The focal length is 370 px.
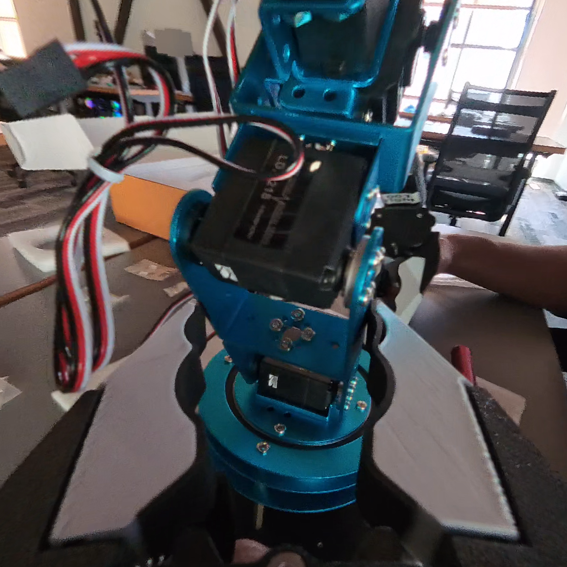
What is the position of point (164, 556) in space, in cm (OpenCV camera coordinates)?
(-2.2, 5.1, 6.2)

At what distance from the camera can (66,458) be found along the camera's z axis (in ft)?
0.225

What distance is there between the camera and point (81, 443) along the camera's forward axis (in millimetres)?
72

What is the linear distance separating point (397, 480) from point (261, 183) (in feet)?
0.268

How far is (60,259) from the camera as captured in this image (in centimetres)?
9.3

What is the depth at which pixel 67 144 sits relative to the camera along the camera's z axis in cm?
66.4

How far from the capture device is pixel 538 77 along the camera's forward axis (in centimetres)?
519.1

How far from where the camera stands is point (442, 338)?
16.41 inches

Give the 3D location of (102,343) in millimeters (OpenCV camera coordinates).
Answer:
(-45, 16, 92)

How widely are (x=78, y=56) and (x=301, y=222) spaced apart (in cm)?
5.6

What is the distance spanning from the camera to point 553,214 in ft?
13.016

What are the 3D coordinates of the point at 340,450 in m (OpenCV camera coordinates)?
(0.028, 0.084, 0.169)

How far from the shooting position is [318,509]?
0.547 ft

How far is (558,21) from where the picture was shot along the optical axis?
4.976 m
